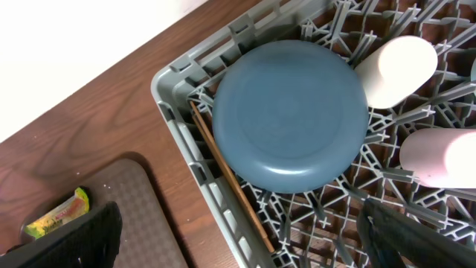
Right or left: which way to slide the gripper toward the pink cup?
Right
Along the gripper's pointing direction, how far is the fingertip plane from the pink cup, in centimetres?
15.0 cm
